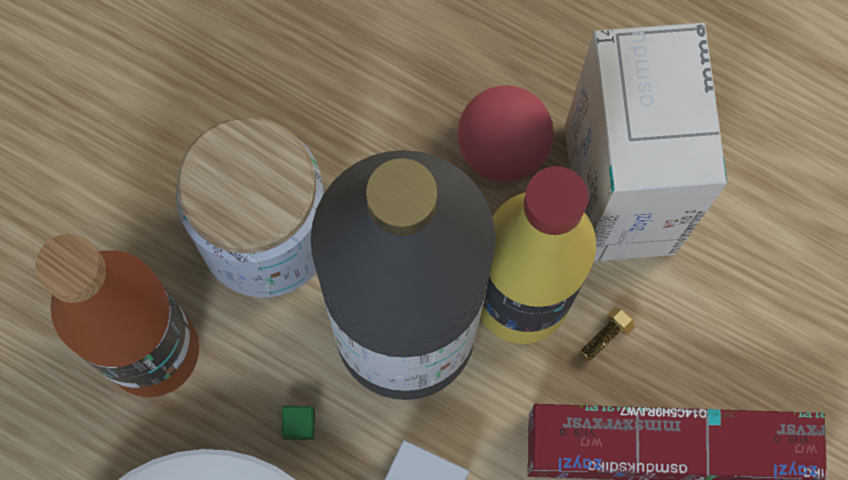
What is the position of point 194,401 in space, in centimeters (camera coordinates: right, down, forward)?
(-14.2, 10.0, 91.2)

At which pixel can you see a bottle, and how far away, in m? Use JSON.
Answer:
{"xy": [539, 257], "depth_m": 0.757}

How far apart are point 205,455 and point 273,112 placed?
9.21 inches

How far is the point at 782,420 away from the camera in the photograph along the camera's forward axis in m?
0.864

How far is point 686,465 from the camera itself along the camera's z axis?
0.857m

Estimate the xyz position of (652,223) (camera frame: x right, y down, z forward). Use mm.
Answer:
(133, -10, 852)

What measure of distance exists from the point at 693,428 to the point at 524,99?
0.733 ft

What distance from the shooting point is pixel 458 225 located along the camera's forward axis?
0.664 meters

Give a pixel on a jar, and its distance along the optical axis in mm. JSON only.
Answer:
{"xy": [251, 205], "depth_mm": 818}

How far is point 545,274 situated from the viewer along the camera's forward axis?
769 millimetres

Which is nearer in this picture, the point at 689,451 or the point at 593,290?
the point at 689,451

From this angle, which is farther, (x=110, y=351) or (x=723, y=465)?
(x=723, y=465)

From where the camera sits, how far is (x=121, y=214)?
0.941 m

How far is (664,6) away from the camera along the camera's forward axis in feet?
3.214

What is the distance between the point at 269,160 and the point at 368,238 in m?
0.190

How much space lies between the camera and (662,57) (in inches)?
31.39

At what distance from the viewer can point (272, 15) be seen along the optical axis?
3.202 feet

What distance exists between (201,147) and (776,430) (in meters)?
0.372
